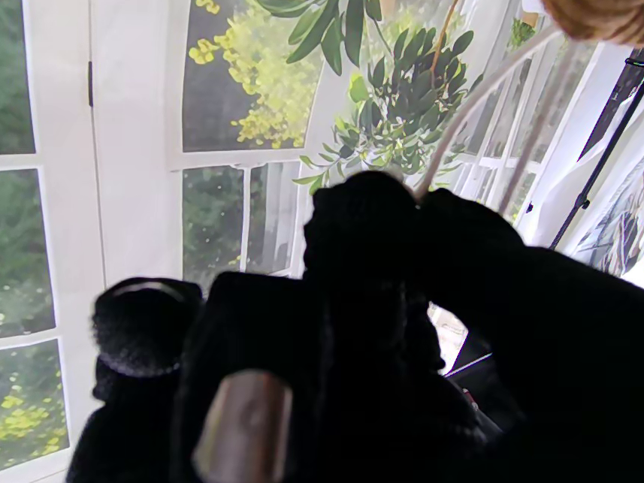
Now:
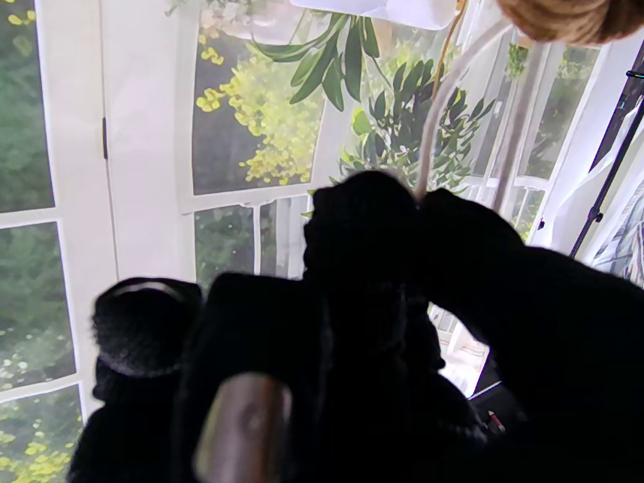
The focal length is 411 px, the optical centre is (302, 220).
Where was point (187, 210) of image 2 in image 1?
[175, 167]
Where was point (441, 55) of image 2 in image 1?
[444, 24]
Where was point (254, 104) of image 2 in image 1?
[249, 59]
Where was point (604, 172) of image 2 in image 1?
[594, 160]
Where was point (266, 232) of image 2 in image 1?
[256, 196]
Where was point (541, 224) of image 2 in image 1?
[529, 208]
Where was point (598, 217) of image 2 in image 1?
[585, 204]
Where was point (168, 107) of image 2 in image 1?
[159, 56]
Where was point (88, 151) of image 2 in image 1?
[72, 96]
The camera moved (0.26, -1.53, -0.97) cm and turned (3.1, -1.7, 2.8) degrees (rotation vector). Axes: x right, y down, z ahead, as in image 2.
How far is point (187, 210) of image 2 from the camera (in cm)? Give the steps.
Same point in image 1: (175, 167)
Lens distortion: small
Corrected for the turn = (175, 167) rotated by (-3.1, 1.7, -2.8) degrees = (187, 196)
Disparity in y = 196 − 210 = -14 px
Pixels from centre = 196 − 220 = -24 px
Depth = (focal length × move down − pixels from centre × move ahead) / disparity = (411 × (-1.53) − (-24) × (-0.97)) / (-14) = (-628.83 − 23.28) / (-14) = -652.11 / (-14) = 46.6 cm
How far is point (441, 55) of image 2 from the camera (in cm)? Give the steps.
Same point in image 1: (444, 24)
Lens distortion: small
Corrected for the turn = (444, 24) rotated by (-3.1, 1.7, -2.8) degrees = (445, 42)
Disparity in y = 42 − 55 = -13 px
Pixels from centre = 42 − 220 = -178 px
Depth = (focal length × move down − pixels from centre × move ahead) / disparity = (411 × (-1.53) − (-178) × (-0.97)) / (-13) = (-628.83 − 172.66) / (-13) = -801.49 / (-13) = 61.7 cm
